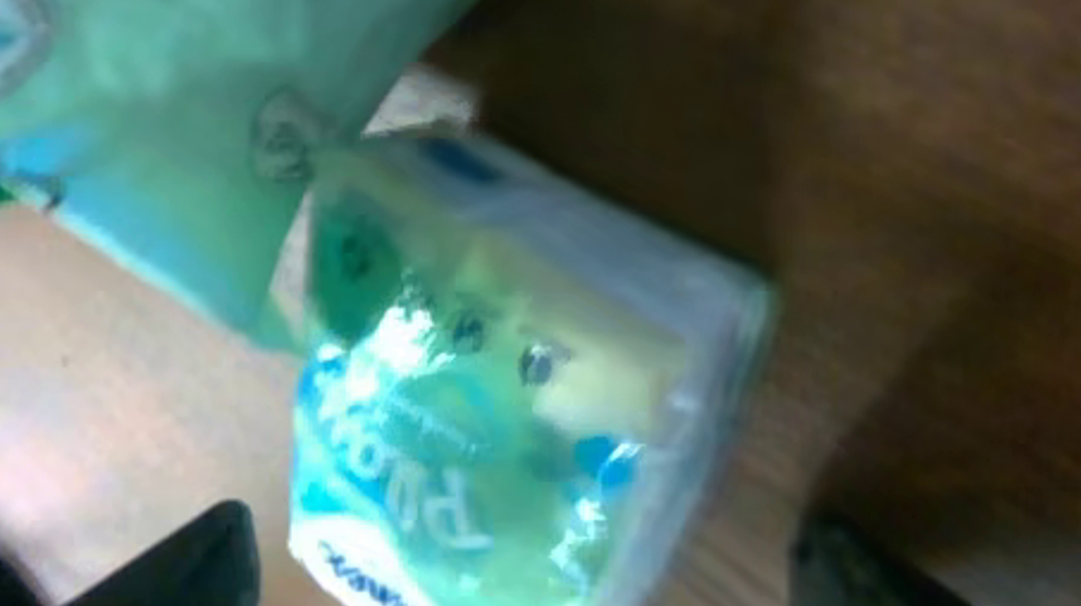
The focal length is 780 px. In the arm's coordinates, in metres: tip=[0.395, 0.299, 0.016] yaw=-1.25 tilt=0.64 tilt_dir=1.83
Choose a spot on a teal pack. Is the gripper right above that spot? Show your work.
Teal pack: at (540, 335)
Going straight down, the gripper lands at: (523, 543)
Gap right in the picture ≈ 0.007 m
Gap up in the picture ≈ 0.034 m
Picture right, in the arm's axes = (cos(yaw), sin(yaw)) = (cos(-1.25), sin(-1.25)) = (0.315, -0.949)
Picture up, in the arm's axes = (-sin(yaw), cos(yaw)) = (0.949, 0.315)
Move = gap right · picture right + gap up · picture up = 0.007 · (0.315, -0.949) + 0.034 · (0.949, 0.315) = (0.034, 0.004) m
New position = tip + move = (0.395, 0.299) + (0.034, 0.004) = (0.429, 0.303) m
Length of the move = √(0.034² + 0.004²) = 0.034 m
Lined up (within 0.02 m)? 0.034 ≥ 0.02, so no
